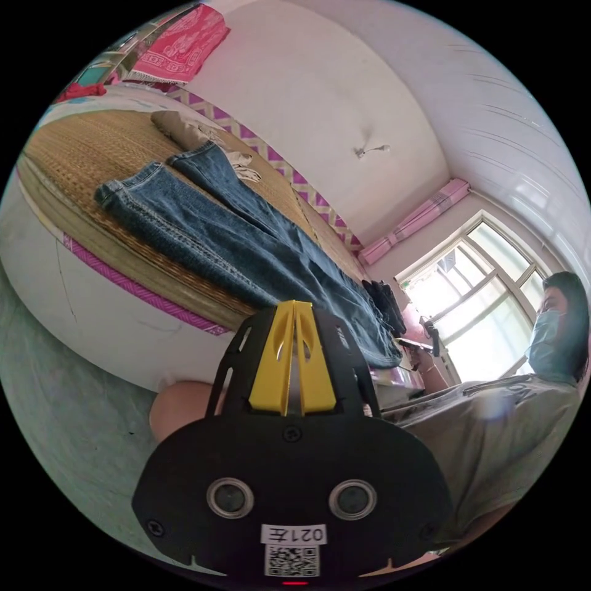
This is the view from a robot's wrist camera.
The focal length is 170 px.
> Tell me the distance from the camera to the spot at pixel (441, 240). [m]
2.20
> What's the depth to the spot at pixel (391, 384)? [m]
0.64
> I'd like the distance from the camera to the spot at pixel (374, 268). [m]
2.98
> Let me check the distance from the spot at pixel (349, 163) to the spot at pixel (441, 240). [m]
1.94
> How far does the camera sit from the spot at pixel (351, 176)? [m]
2.29
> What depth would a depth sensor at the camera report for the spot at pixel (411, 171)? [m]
2.16
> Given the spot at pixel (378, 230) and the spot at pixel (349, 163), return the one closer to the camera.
spot at pixel (349, 163)
